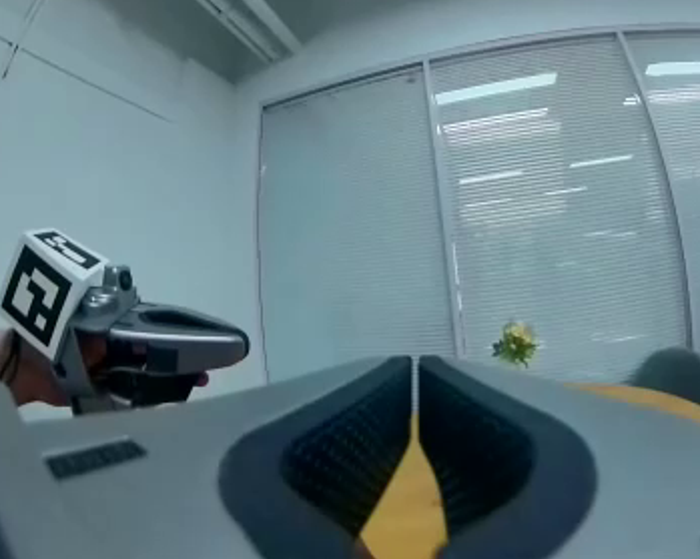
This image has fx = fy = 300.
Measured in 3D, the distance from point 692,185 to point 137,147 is 2765 millimetres.
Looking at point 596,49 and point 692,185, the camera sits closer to point 692,185.
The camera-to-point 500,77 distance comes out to 1168 millimetres.
